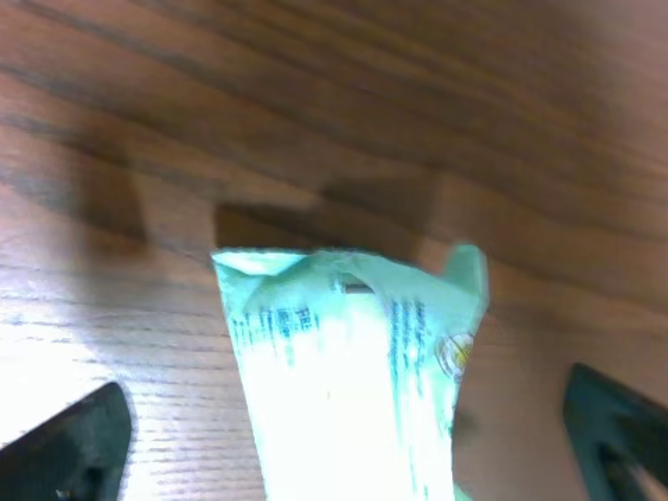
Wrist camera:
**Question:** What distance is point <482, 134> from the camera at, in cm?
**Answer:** The camera is 16.5 centimetres from point <482, 134>.

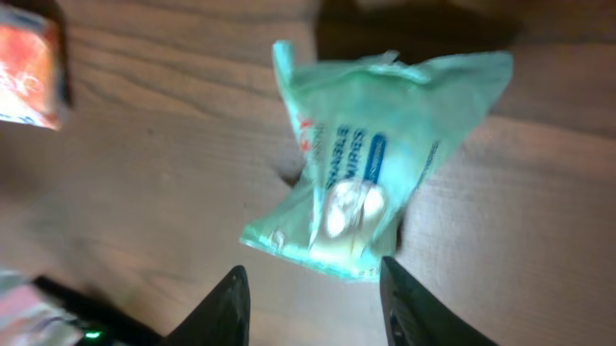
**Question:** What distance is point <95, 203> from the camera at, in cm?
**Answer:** The camera is 30.5 centimetres from point <95, 203>.

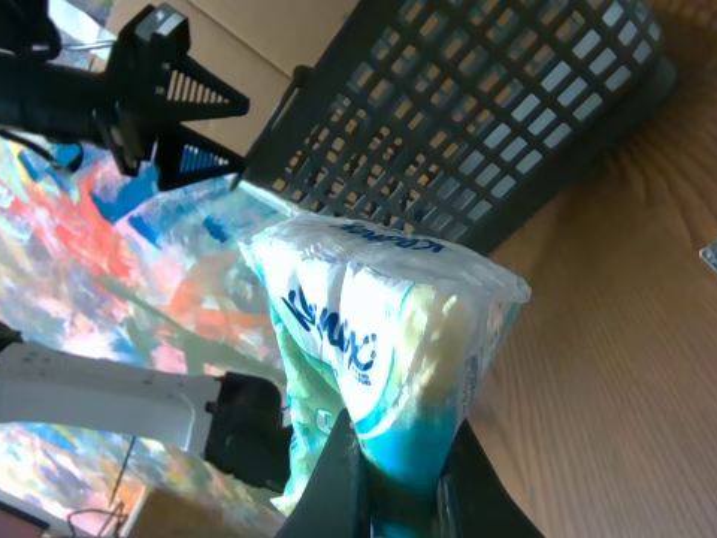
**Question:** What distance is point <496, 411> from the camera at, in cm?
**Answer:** The camera is 39.4 centimetres from point <496, 411>.

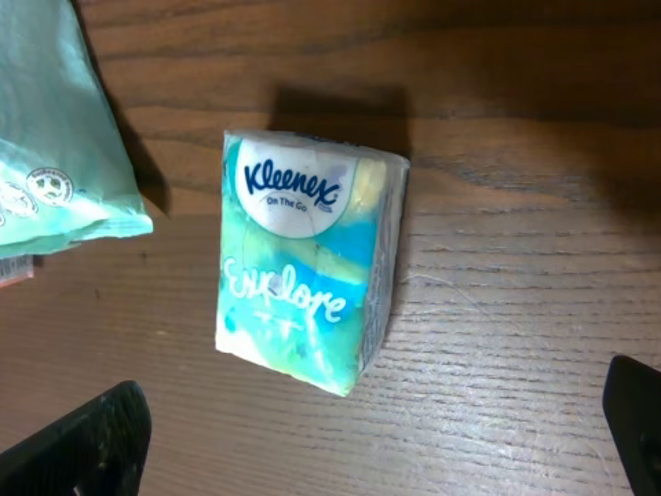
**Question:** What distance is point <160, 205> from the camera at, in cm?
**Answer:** The camera is 18.4 centimetres from point <160, 205>.

